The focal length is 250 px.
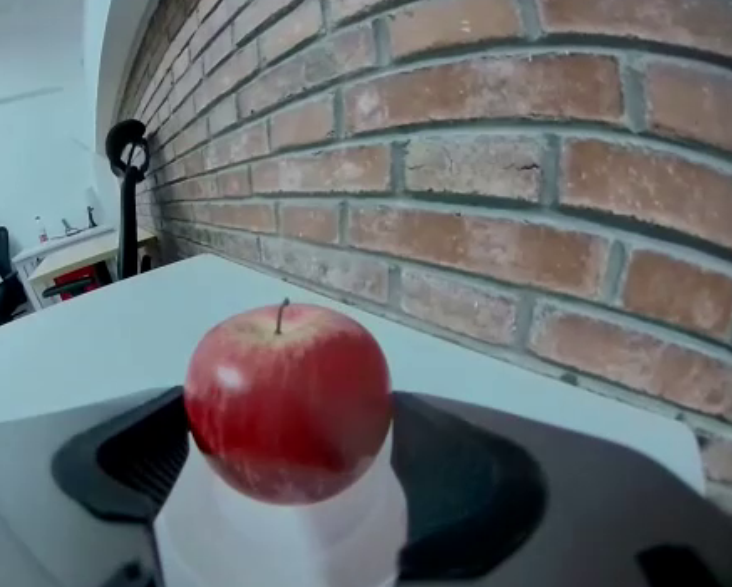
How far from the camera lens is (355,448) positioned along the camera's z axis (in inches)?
2.72

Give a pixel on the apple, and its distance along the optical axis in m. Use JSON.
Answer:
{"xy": [287, 398], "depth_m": 0.059}

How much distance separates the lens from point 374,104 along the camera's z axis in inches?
7.83

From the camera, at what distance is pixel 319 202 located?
281 mm

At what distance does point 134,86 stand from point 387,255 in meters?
1.140

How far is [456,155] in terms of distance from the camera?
0.185 m

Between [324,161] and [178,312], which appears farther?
[178,312]

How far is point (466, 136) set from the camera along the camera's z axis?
17.5cm

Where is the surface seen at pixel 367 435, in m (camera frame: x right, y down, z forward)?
(0.002, 0.042, 0.072)

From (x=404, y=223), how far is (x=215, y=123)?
1.267 feet

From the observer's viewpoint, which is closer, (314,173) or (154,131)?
(314,173)

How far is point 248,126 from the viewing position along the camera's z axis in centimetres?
29.3

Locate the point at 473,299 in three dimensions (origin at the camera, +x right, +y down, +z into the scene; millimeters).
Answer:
(95, 6, 226)

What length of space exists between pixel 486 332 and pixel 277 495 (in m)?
0.213

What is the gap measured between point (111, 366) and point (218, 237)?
35.9 centimetres

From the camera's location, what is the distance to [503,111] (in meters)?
0.154

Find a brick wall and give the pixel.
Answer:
[575,94]

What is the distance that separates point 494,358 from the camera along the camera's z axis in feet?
0.768

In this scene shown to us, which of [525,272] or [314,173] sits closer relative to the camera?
[525,272]
